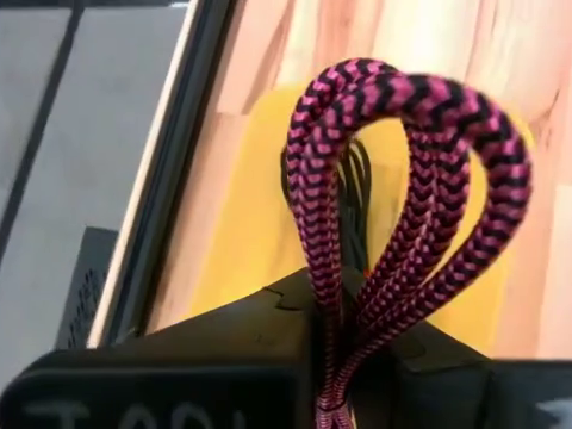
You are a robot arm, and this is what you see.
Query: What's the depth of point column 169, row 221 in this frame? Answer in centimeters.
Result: 27.1 centimeters
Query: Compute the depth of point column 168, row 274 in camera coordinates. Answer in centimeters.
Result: 26.7 centimeters
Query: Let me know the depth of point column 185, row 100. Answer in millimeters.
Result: 274 millimeters
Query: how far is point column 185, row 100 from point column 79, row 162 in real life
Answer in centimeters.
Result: 133.0 centimeters
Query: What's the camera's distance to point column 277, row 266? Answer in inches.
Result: 9.3 inches
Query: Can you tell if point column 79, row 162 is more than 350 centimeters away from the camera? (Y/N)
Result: N
